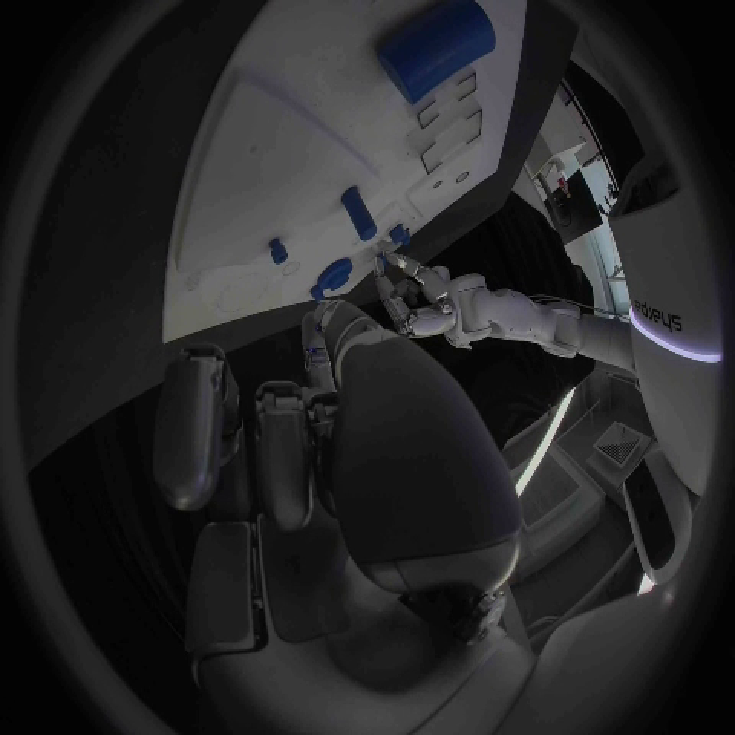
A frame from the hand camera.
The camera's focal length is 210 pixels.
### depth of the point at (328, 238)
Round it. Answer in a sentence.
In this image, the depth of the point at (328, 238) is roughly 20 cm.

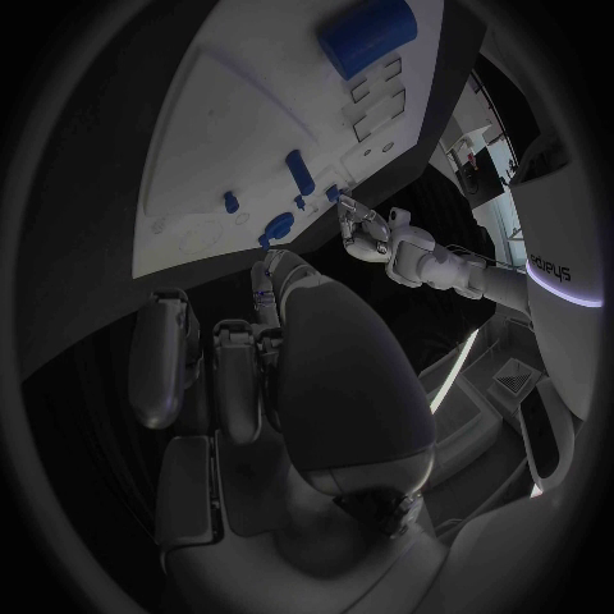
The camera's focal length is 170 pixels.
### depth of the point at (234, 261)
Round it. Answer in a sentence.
In this image, the depth of the point at (234, 261) is roughly 35 cm.

